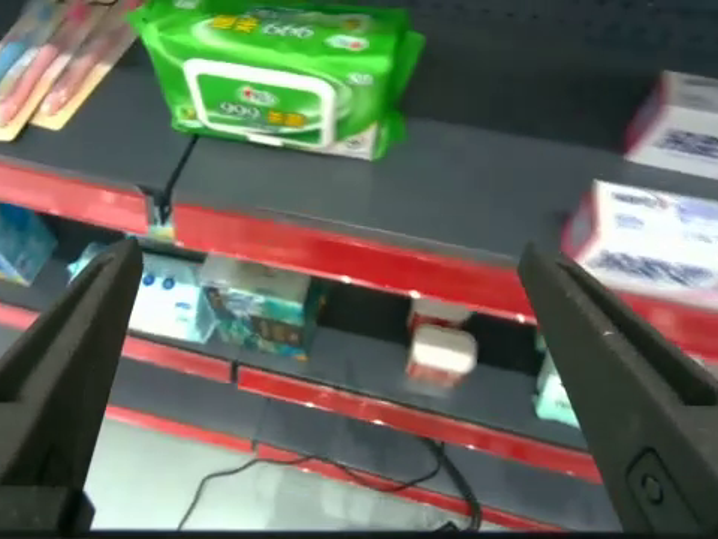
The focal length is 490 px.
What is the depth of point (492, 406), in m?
0.710
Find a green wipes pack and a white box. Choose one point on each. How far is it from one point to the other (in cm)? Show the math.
Green wipes pack: at (283, 75), depth ≈ 34.3 cm
White box: at (702, 132), depth ≈ 36.3 cm
Difference across the image ≈ 31.3 cm
Depth difference = 36.3 - 34.3 = 2.0 cm
Straight-line distance = sqrt(difference across the image^2 + depth difference^2) = sqrt(31.3^2 + 2.0^2) = 31.4 cm
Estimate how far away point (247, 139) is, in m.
0.414
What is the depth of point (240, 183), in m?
0.402
